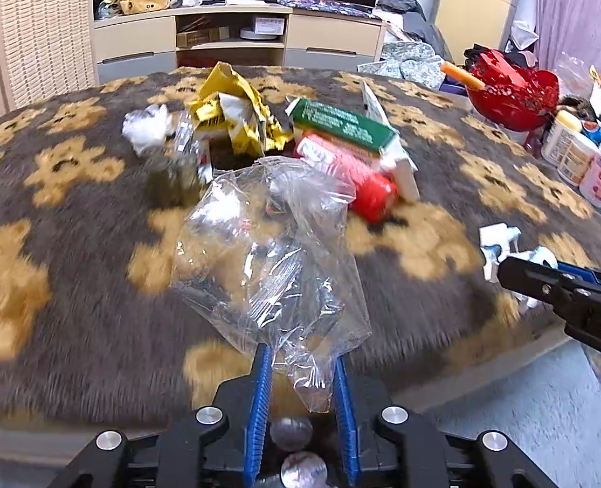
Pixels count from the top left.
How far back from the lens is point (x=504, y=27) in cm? 134.6 centimeters
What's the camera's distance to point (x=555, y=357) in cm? 61.4 centimeters
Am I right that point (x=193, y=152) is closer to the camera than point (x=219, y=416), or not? no
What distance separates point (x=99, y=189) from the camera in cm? 24.2 centimeters
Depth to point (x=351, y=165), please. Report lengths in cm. 24.1 centimeters
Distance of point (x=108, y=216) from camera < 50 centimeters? yes
